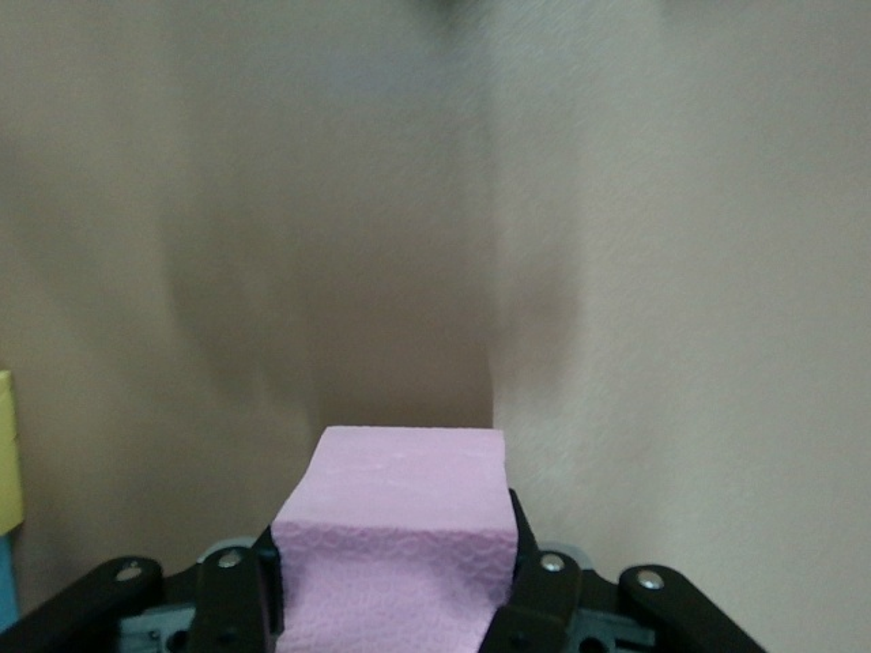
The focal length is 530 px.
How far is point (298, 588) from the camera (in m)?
0.122
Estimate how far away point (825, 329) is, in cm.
17.8
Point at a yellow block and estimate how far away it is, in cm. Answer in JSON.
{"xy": [10, 476], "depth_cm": 20.8}
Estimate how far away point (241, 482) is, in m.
0.204
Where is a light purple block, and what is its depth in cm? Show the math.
Pixel: (395, 533)
Opposite edges: (274, 540), (516, 540)
Apparent size = 516 - 274 = 242 px
Physical size ≈ 5.6 cm
Depth = focal length × physical size / apparent size = 530 × 5.6 / 242 = 12.3 cm
